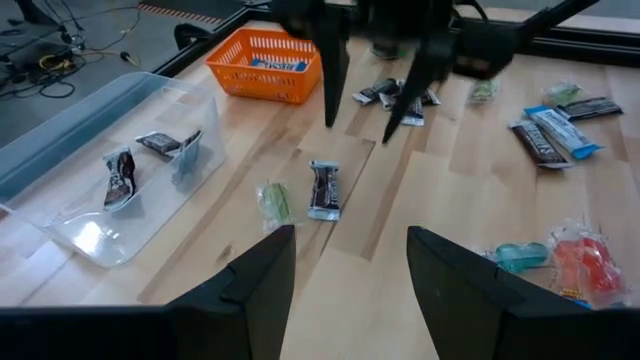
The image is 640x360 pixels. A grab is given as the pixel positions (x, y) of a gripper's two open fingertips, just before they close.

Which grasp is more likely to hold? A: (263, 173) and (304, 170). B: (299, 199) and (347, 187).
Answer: B

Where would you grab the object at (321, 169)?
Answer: [[302, 191], [346, 189]]

